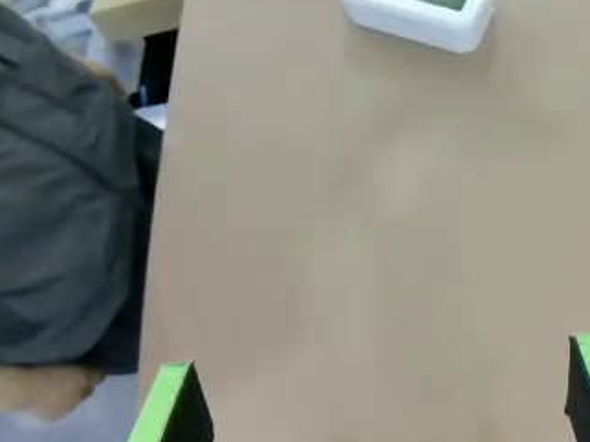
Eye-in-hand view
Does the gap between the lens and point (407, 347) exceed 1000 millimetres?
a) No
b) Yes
a) No
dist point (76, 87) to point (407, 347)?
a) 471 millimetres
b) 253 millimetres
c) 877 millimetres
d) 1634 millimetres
a) 471 millimetres
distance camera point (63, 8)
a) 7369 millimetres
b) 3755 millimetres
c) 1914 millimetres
c) 1914 millimetres
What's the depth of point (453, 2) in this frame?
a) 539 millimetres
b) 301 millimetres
a) 539 millimetres
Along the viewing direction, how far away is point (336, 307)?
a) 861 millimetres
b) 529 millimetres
b) 529 millimetres
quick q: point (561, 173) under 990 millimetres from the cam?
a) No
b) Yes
b) Yes
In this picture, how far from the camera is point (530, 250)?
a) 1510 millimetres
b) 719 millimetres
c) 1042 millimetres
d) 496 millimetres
d) 496 millimetres
